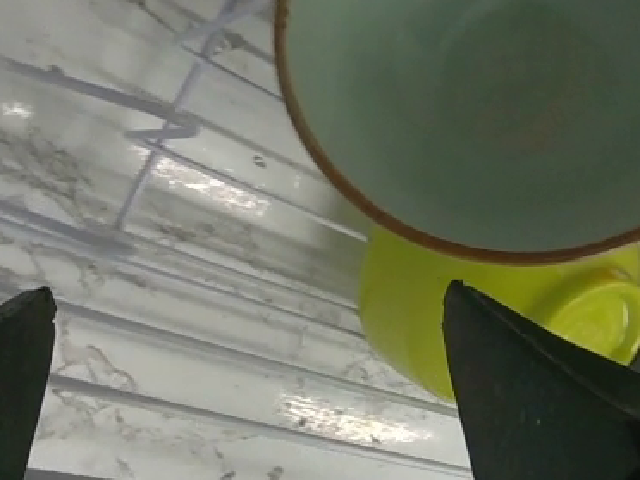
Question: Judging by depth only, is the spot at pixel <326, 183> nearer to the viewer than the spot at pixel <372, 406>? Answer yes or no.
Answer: Yes.

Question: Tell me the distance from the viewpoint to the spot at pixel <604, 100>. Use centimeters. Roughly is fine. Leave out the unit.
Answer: 18

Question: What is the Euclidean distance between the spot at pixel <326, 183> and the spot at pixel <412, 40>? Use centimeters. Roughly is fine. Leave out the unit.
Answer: 9

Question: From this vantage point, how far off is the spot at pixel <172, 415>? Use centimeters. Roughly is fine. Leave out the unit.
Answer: 29

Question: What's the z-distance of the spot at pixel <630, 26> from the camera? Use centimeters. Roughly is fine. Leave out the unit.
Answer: 18

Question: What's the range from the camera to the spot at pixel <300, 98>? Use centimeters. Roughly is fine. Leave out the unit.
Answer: 17

